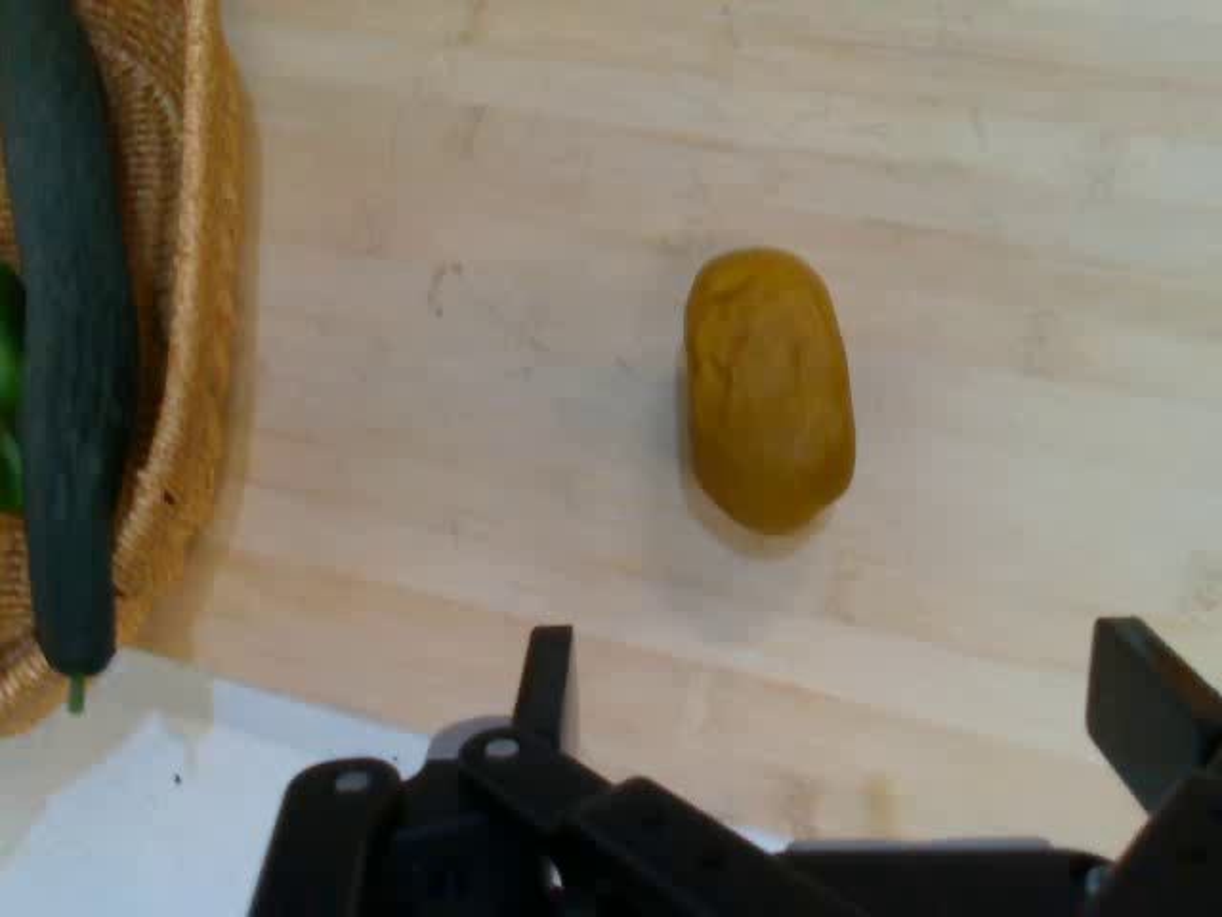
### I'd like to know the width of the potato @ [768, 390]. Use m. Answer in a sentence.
To fit around the potato @ [768, 390], the fingers should spread 0.051m.

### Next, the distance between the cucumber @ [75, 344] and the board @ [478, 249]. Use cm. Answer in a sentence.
distance from the cucumber @ [75, 344] to the board @ [478, 249] is roughly 15.0cm

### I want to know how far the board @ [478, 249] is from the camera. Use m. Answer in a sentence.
The board @ [478, 249] is at a depth of 0.458m.

